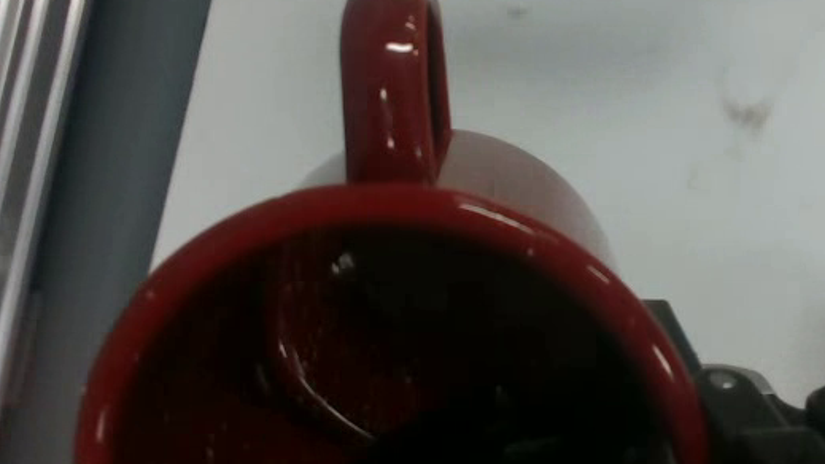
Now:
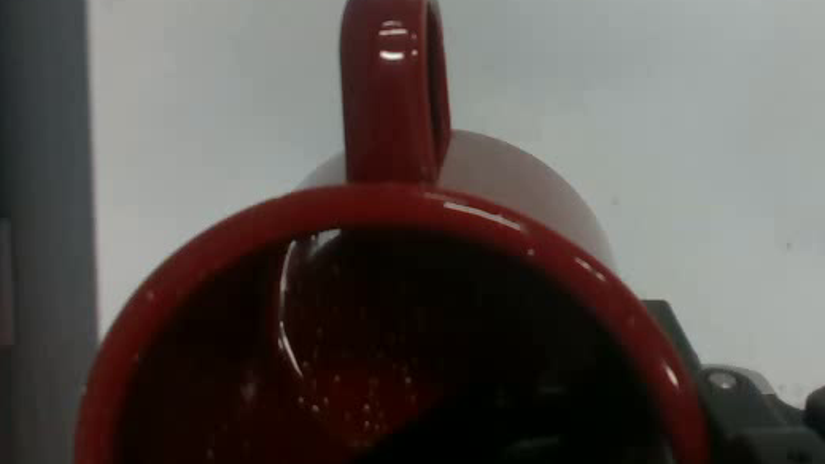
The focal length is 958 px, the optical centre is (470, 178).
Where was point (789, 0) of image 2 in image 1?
[735, 244]
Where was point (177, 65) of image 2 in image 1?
[244, 190]
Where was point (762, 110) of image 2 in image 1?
[700, 325]
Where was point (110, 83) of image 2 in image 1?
[186, 193]
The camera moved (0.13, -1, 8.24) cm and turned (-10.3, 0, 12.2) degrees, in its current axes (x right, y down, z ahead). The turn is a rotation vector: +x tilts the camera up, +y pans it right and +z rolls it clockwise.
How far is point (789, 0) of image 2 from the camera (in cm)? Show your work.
In image 1: (735, 244)
Lens distortion: small
Corrected for the turn = (735, 244) rotated by (10.3, 0, -12.2) degrees = (727, 14)
Shift in x = 727 - 789 = -62 px
Pixels from centre = 727 - 470 = 257 px
Depth = (focal length * move right - pixels from centre * move ahead) / shift = (958 * 0.13 - 257 * 8.24) / (-62) = (124.54 - 2117.68) / (-62) = -1993.14 / (-62) = 32.1 cm
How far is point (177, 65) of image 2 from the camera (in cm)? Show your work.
In image 1: (244, 190)
Lens distortion: small
Corrected for the turn = (244, 190) rotated by (10.3, 0, -12.2) degrees = (231, 66)
Shift in x = 231 - 177 = 54 px
Pixels from centre = 231 - 470 = -239 px
Depth = (focal length * move right - pixels from centre * move ahead) / shift = (958 * 0.13 - (-239) * 8.24) / 54 = (124.54 - (-1969.36)) / 54 = 2093.9 / 54 = 38.8 cm
